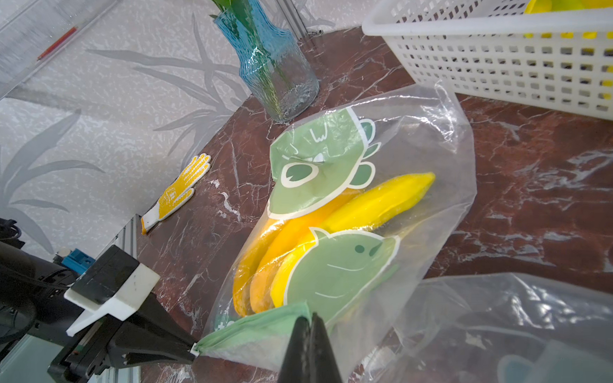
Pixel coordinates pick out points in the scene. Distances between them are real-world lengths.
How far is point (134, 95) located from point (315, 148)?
0.60 m

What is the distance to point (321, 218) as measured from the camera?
0.23 meters

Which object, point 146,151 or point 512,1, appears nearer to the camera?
point 512,1

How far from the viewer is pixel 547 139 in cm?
20.6

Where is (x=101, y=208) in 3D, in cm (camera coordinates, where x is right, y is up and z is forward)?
(-56.0, -4.4, 64.6)

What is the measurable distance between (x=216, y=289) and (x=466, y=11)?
0.51 m

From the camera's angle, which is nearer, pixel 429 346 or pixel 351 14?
pixel 429 346

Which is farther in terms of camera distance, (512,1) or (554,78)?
(512,1)

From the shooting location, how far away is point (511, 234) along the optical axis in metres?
0.18

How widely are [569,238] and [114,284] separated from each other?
343 mm

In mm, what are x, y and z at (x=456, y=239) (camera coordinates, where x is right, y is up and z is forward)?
(130, -38, 203)

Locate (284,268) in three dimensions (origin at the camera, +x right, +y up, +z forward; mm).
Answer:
(-21, -69, 224)

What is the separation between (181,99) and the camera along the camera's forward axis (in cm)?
66.0

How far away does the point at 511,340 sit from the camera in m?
0.15

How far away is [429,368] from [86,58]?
0.80m

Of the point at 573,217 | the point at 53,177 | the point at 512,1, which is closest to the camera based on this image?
the point at 573,217

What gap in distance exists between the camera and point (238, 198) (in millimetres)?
432

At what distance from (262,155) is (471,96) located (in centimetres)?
34.2

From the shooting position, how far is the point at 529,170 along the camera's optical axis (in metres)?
0.20

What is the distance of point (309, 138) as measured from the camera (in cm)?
26.4

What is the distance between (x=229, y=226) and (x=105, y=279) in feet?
0.70

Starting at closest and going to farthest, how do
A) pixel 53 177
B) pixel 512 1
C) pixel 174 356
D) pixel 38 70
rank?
1. pixel 174 356
2. pixel 512 1
3. pixel 38 70
4. pixel 53 177

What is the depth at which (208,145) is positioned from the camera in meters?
0.67
